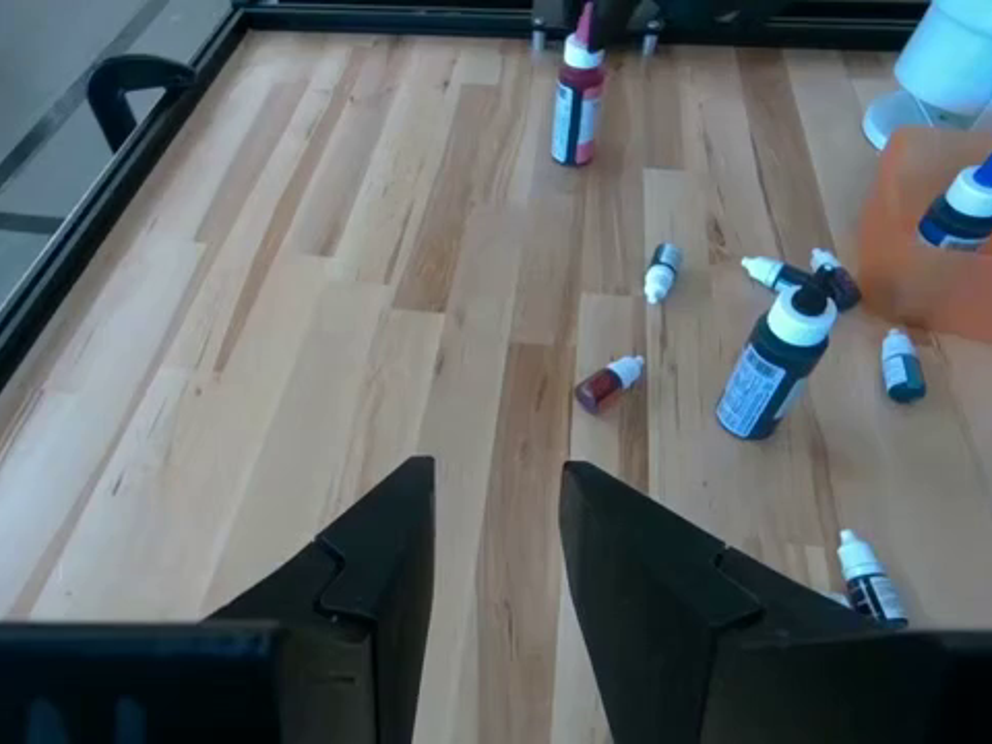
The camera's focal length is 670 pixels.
Suppose someone nudged the blue-capped bottle @ 962,220 closer to the gripper. In the camera's view, would it shift left or right?
Left
If you tore the picture into two strips with a vertical tear separating the pink bottle @ 579,73 from the blue-capped bottle @ 962,220, which strip would the blue-capped bottle @ 962,220 be on, the right or left strip?
Right
Holding the gripper still, which way must the pink bottle @ 579,73 be shifted, right or left as the camera sees it, to end up at the gripper?
Left
Suppose the picture is drawn on a screen starting at its top row. Which shows up first, the pink bottle @ 579,73 or the blue-capped bottle @ 962,220?
The pink bottle
